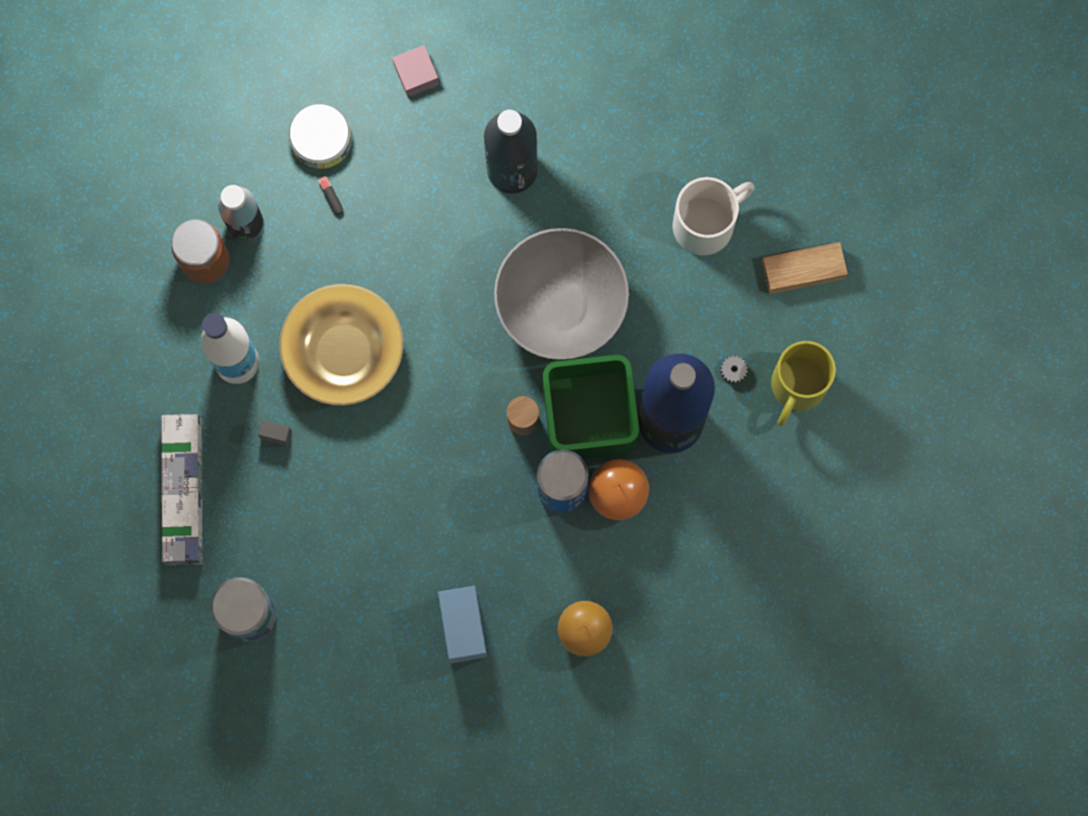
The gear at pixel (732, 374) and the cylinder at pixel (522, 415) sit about 1 ft from each other.
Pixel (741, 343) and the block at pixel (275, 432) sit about 2 ft from each other.
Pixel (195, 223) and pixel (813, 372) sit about 3 ft from each other.
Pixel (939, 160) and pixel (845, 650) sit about 2 ft from each other.
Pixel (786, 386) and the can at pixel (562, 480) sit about 1 ft from each other.
